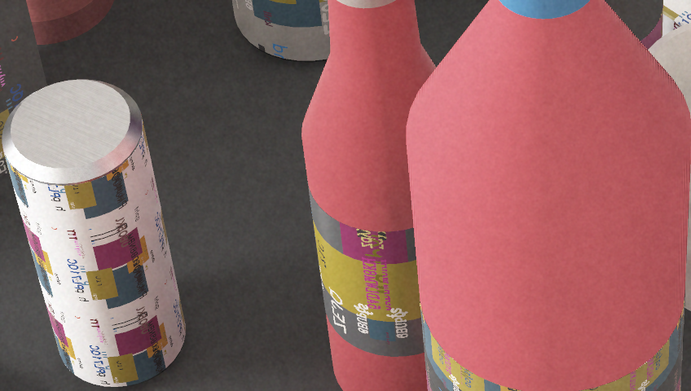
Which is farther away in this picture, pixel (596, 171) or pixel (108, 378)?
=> pixel (108, 378)
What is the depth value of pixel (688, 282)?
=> about 96.4 centimeters
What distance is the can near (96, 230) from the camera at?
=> about 90.0 centimeters
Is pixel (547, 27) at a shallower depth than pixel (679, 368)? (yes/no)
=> yes
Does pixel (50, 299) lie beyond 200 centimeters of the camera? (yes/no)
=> no
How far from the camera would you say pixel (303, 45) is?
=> about 107.8 centimeters
